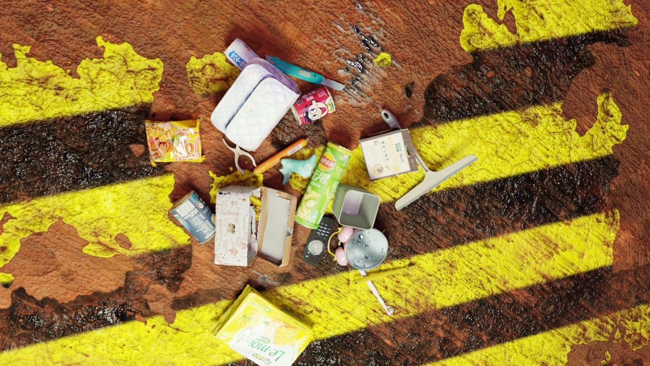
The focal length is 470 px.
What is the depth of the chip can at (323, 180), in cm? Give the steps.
Edges: (340, 146), (303, 226)
True span across the line of sight ≈ 22.1 cm
Apparent span = √((340 − 303)² + (226 − 146)²) = 88 px
Depth = focal length × true span / apparent span = 470 × 22.1 / 88 = 118.0 cm
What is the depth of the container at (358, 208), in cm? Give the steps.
Edges: (332, 201), (377, 213)
True span across the line of sight ≈ 11.5 cm
Apparent span = √((377 − 332)² + (213 − 201)²) = 47 px
Depth = focal length × true span / apparent span = 470 × 11.5 / 47 = 115.0 cm
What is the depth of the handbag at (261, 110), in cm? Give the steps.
Edges: (280, 71), (228, 139)
True span across the line of sight ≈ 19.5 cm
Apparent span = √((280 − 228)² + (139 − 71)²) = 86 px
Depth = focal length × true span / apparent span = 470 × 19.5 / 86 = 106.6 cm
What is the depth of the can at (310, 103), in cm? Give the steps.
Edges: (293, 114), (332, 97)
True span across the line of sight ≈ 10.1 cm
Apparent span = √((332 − 293)² + (114 − 97)²) = 43 px
Depth = focal length × true span / apparent span = 470 × 10.1 / 43 = 110.4 cm
